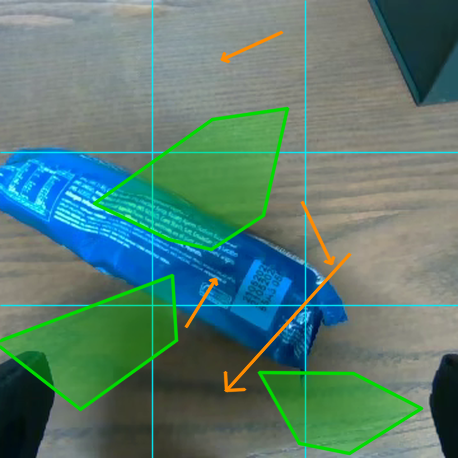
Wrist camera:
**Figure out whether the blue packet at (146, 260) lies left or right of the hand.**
Left

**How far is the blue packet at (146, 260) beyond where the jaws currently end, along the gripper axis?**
About 8.1 cm

